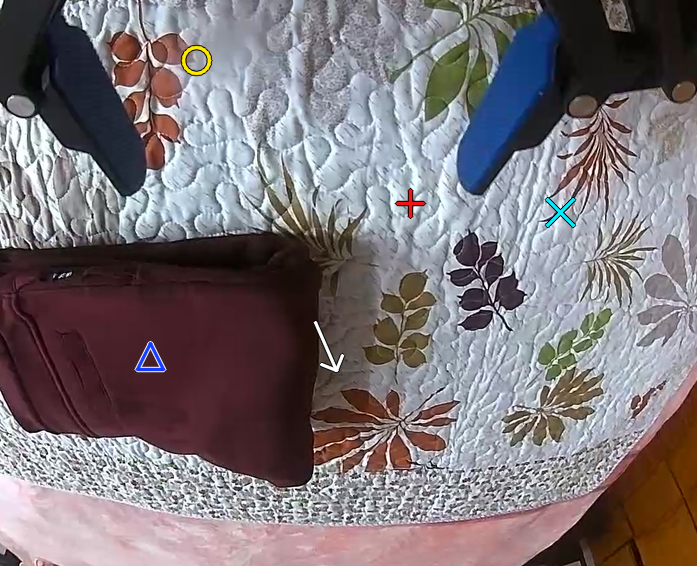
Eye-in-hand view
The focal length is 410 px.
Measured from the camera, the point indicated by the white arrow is 351 millimetres away.
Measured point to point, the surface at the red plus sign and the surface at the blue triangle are 209 millimetres apart.
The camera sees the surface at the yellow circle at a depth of 211 millimetres.
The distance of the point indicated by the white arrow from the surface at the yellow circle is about 267 millimetres.
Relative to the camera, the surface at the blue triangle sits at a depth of 259 millimetres.
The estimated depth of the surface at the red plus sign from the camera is 273 millimetres.
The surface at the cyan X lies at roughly 283 millimetres from the camera.
